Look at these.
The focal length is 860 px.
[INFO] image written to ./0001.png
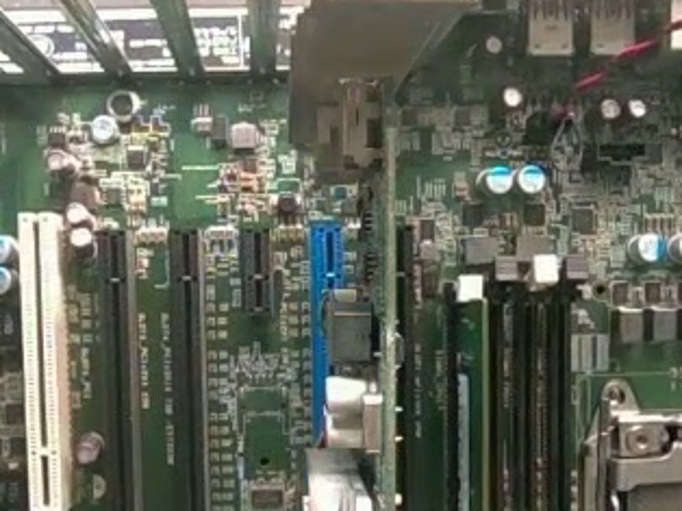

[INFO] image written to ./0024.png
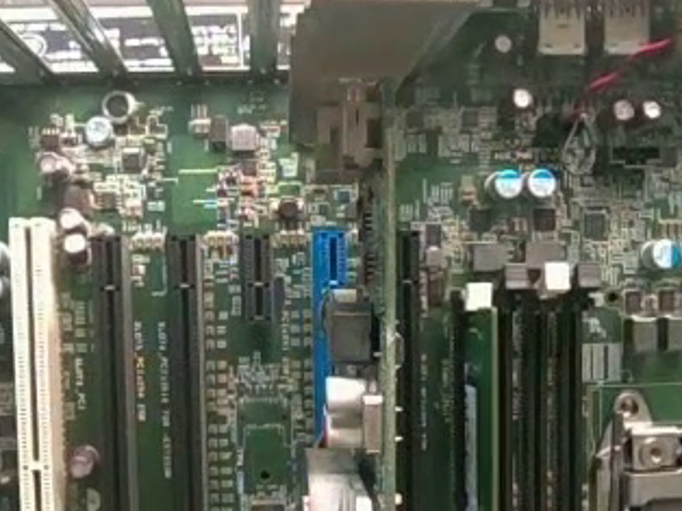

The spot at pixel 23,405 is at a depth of 0.226 meters.
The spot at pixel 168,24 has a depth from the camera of 0.196 meters.
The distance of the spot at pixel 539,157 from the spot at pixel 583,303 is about 0.045 meters.
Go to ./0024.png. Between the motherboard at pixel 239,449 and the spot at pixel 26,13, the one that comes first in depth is the spot at pixel 26,13.
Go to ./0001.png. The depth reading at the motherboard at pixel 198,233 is 0.243 meters.
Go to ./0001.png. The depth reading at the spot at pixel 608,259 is 0.263 meters.
